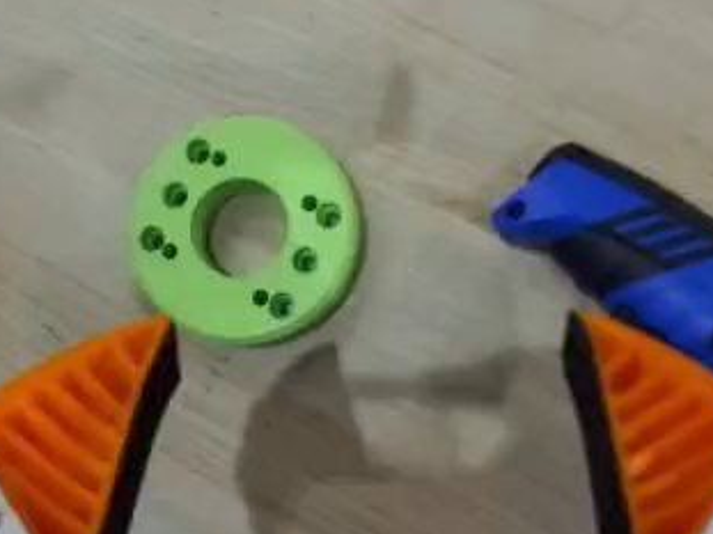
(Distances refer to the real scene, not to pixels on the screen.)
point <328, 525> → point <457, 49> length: 195 millimetres
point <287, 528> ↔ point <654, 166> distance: 198 millimetres
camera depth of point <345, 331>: 328 millimetres
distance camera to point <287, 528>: 320 millimetres
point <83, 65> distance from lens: 358 millimetres
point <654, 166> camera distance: 324 millimetres
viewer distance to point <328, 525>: 318 millimetres
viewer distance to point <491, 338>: 322 millimetres
